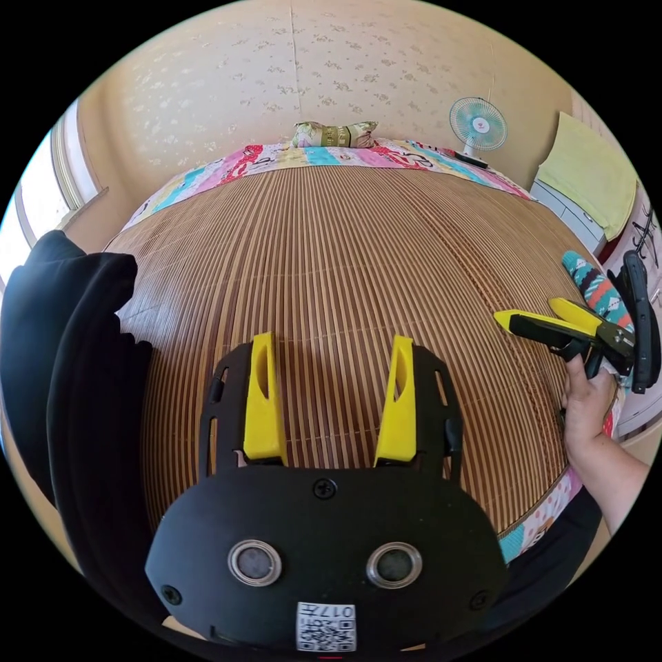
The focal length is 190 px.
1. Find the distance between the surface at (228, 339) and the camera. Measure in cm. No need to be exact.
17
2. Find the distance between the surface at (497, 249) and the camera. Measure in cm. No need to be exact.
25
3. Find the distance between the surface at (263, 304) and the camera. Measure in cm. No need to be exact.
19
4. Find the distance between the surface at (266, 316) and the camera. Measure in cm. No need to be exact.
18
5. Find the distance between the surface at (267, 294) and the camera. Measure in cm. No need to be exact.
19
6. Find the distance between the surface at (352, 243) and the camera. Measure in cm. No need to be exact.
23
